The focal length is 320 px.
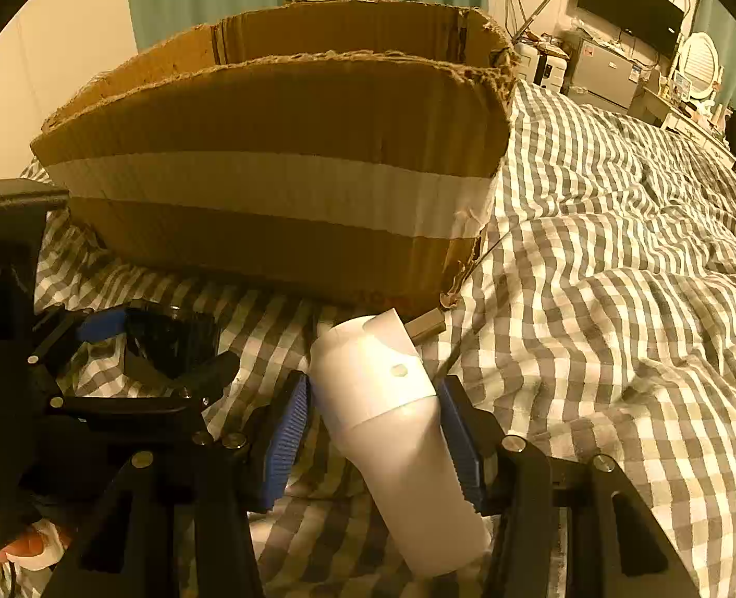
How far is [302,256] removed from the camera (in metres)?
0.148

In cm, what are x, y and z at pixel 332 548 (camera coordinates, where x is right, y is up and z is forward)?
(-1.5, -10.2, 10.2)

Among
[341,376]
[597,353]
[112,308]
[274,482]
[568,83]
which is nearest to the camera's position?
[274,482]

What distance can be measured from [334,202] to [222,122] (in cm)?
5.2

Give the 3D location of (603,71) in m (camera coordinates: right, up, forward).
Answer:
(1.240, 1.206, 1.023)

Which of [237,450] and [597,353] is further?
[597,353]

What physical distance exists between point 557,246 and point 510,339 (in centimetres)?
8.7

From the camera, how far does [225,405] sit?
0.163 meters

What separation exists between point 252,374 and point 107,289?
16.9cm

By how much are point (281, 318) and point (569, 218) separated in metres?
0.232

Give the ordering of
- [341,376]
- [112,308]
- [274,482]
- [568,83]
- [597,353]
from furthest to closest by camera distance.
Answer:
[568,83], [112,308], [597,353], [341,376], [274,482]

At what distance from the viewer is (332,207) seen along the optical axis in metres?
0.118

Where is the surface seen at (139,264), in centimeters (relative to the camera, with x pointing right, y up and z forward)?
(-17.9, 2.7, 20.5)

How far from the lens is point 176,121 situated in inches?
3.55

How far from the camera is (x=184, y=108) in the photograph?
0.085 m

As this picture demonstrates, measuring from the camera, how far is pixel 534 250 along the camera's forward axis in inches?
7.85

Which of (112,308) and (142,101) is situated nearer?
(142,101)

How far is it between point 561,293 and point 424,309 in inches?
3.60

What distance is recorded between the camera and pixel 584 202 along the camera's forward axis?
0.249 m

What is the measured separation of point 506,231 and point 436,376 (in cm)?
12.9

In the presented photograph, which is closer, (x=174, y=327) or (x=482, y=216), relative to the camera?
(x=482, y=216)

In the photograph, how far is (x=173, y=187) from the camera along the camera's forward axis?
0.395 feet

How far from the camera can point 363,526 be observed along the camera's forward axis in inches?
4.36
